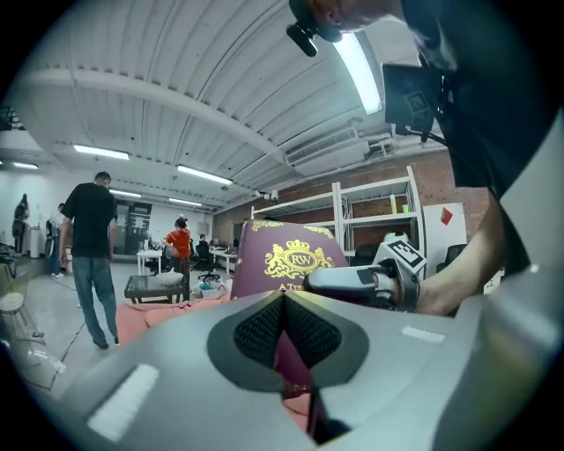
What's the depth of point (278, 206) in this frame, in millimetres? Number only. 2544
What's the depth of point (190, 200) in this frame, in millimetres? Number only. 4636
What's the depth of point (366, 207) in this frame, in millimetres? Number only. 2017
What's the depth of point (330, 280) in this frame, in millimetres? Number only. 136
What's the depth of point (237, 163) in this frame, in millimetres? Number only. 2803
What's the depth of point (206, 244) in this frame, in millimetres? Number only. 3780
